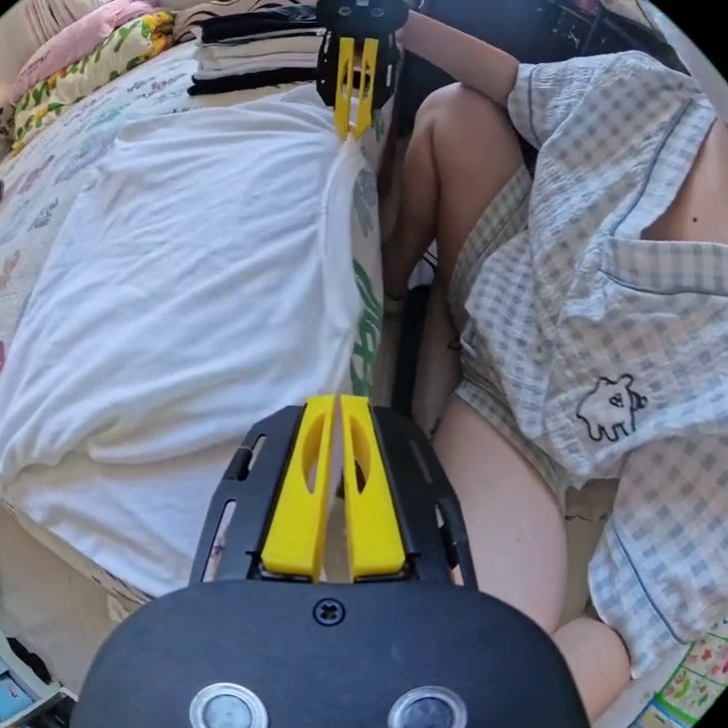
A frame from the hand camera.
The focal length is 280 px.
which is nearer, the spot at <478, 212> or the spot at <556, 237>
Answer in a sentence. Looking at the spot at <478, 212> and the spot at <556, 237>, the camera sits closer to the spot at <556, 237>.
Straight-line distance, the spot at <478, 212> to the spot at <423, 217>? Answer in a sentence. The real-world distance between the spot at <478, 212> and the spot at <423, 217> is approximately 0.146 meters.
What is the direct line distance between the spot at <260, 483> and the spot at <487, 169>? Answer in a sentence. The 3D distance between the spot at <260, 483> and the spot at <487, 169> comes to 0.529 meters.
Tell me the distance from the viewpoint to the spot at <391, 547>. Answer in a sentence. The camera is separated from the spot at <391, 547> by 0.060 meters.
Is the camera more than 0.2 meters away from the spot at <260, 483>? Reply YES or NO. NO
